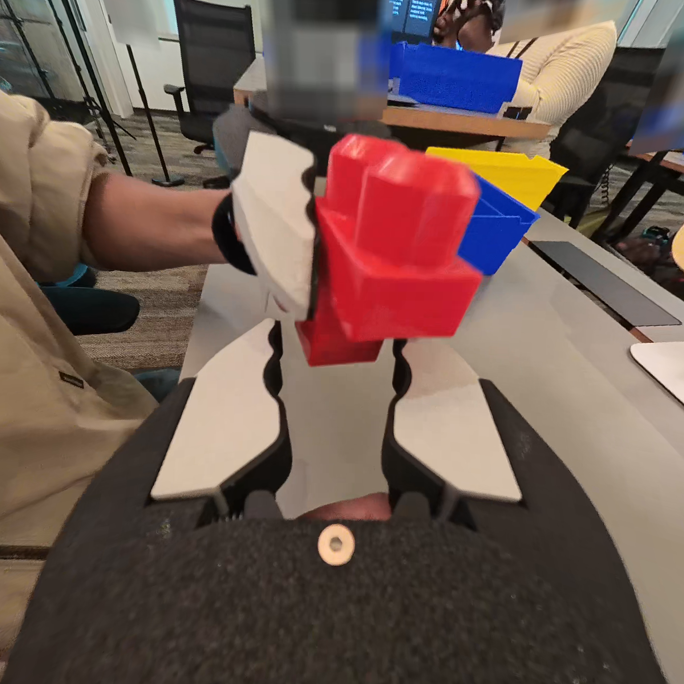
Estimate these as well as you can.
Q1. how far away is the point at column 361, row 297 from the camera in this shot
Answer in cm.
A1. 6.8cm from the camera.

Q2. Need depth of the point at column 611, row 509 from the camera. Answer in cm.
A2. About 24.1cm.

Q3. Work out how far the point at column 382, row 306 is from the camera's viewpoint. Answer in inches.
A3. I'd say 2.7in.

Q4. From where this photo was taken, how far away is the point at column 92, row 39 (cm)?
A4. Approximately 311.5cm.

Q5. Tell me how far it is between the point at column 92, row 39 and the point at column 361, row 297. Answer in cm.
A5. Straight line: 518.8cm.

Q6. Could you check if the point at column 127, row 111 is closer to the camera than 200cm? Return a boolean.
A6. False

